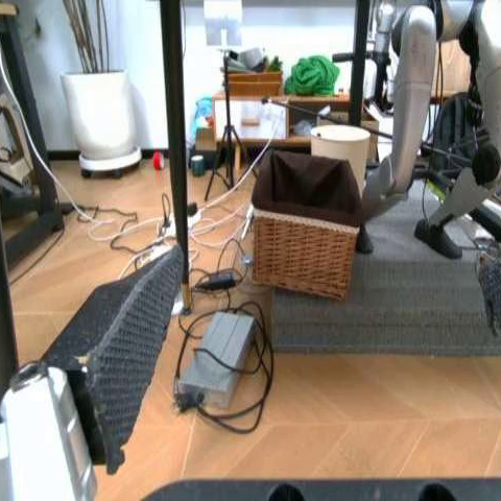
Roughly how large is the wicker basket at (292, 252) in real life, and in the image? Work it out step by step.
True size: about 28.0 cm
Endpoints: (255, 246), (351, 263)
Size in the image = sqrt((351 - 255)^2 + (263 - 246)^2) = 97 px
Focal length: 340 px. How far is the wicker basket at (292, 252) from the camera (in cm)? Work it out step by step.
Depth = focal length * true size / size in the image = 340 * 28.0 / 97 = 98.1 cm
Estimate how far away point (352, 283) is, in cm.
107.1
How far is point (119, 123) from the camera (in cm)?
213.3
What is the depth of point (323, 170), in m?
1.278
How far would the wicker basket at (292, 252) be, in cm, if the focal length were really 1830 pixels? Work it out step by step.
Depth = focal length * true size / size in the image = 1830 * 28.0 / 97 = 528.2 cm
